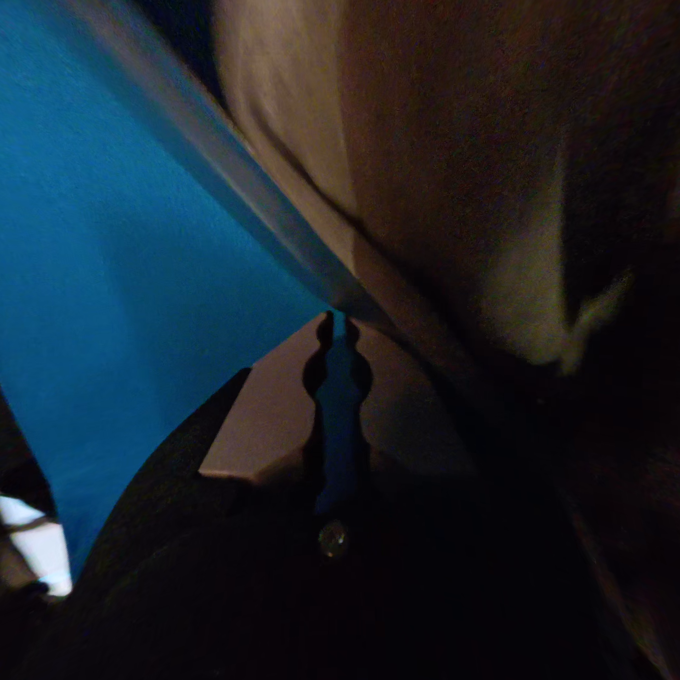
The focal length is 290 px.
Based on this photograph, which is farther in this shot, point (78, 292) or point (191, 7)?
point (78, 292)

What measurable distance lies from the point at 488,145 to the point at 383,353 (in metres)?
0.064

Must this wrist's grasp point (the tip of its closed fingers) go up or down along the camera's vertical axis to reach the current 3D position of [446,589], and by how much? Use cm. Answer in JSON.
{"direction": "down", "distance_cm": 5.3}

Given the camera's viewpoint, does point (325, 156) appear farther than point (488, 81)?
Yes

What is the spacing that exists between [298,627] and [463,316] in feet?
0.239

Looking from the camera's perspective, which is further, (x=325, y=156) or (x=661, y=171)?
(x=325, y=156)

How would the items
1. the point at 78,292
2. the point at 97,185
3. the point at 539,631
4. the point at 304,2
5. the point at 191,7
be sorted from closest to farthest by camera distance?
1. the point at 539,631
2. the point at 304,2
3. the point at 191,7
4. the point at 97,185
5. the point at 78,292

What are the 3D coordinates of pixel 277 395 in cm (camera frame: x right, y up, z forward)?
(-1.8, -1.6, 8.4)

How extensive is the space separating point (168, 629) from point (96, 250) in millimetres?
169

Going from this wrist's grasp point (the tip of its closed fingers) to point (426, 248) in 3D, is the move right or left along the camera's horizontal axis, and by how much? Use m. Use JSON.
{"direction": "right", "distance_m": 0.023}

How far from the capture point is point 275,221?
117 mm

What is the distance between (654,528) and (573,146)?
79mm

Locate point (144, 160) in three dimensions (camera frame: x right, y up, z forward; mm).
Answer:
(-85, 78, 124)

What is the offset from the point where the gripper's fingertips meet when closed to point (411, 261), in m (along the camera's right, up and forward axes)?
(0.020, 0.008, -0.069)

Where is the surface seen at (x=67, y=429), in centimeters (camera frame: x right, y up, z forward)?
(-16.2, -5.3, 17.0)

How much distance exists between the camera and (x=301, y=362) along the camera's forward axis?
0.096 m

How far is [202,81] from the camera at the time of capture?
4.02 inches

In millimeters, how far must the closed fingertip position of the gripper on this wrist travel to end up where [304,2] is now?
107

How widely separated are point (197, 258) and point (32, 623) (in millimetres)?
556

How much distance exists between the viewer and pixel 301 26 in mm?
73

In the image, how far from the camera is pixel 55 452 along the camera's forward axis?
6.78 inches

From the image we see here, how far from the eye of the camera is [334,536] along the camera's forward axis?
52 mm

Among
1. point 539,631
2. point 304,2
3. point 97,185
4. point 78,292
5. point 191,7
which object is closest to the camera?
point 539,631

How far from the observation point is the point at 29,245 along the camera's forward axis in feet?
0.477

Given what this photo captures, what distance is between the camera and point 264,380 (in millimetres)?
89

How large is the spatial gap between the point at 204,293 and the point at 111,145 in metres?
0.071

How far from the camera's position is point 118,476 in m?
0.176
